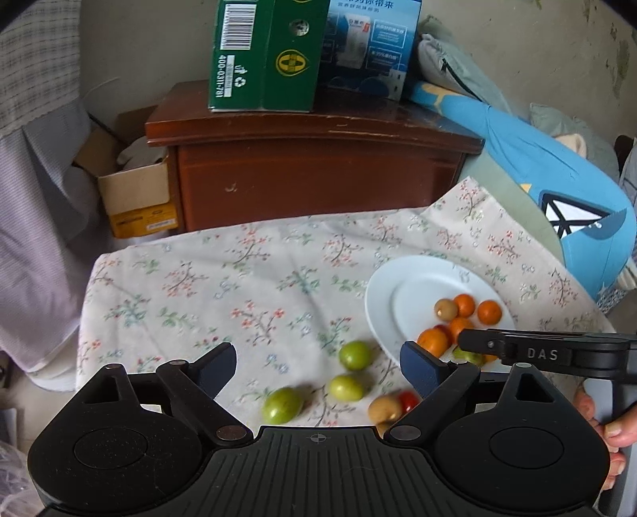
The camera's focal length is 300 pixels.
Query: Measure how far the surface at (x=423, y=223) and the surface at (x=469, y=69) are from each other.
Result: 327 mm
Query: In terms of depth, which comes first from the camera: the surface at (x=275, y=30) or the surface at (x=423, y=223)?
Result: The surface at (x=275, y=30)
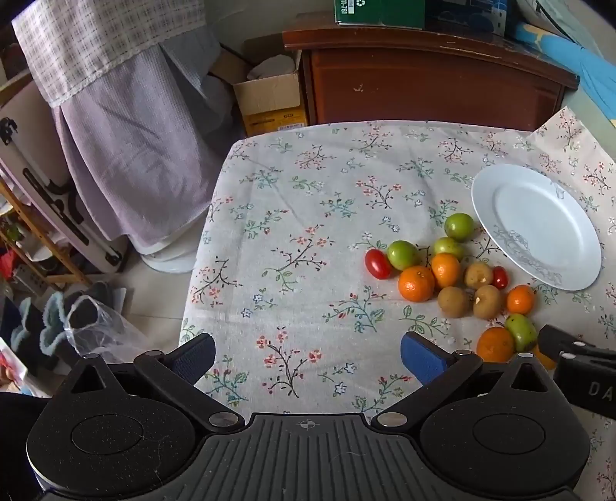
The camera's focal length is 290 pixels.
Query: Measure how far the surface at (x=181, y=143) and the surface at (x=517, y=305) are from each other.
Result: 553 mm
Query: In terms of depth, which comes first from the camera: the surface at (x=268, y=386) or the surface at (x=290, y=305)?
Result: The surface at (x=268, y=386)
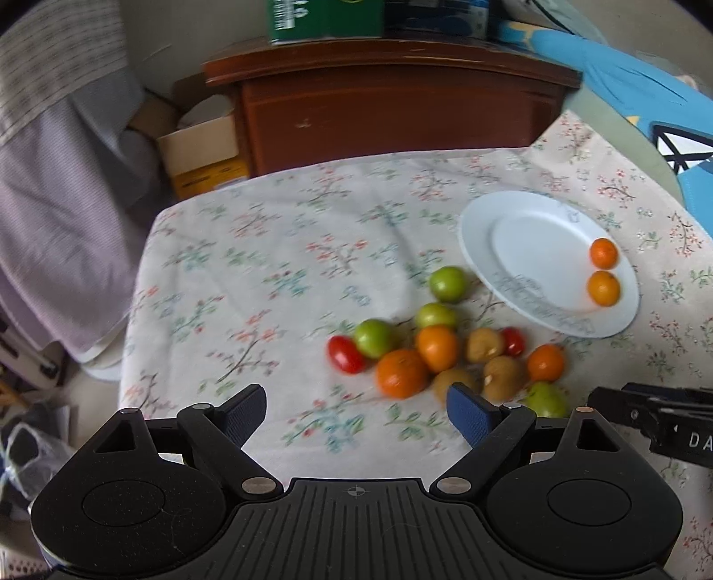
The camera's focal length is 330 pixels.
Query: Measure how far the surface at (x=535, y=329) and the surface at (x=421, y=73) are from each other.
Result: 303 mm
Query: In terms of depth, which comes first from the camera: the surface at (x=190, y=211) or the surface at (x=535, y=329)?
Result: The surface at (x=535, y=329)
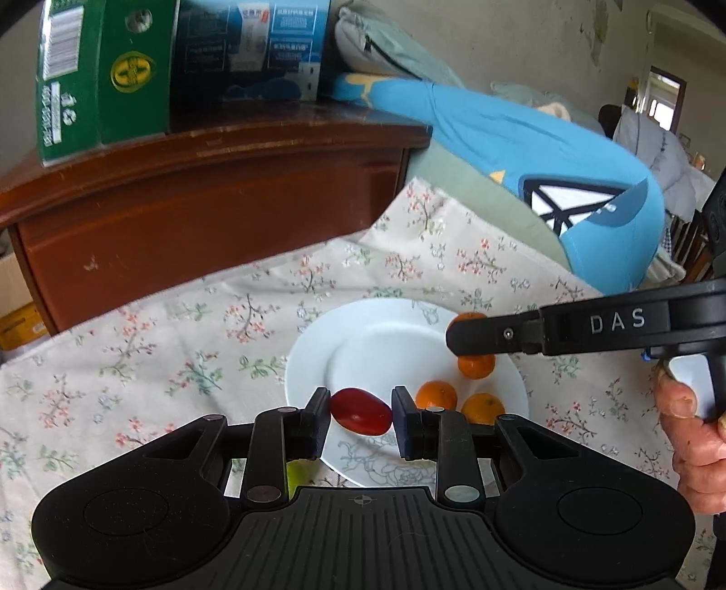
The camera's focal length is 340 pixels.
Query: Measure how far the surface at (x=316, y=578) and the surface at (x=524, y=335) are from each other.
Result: 126 mm
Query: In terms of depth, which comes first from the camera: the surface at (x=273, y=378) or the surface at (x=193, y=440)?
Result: The surface at (x=193, y=440)
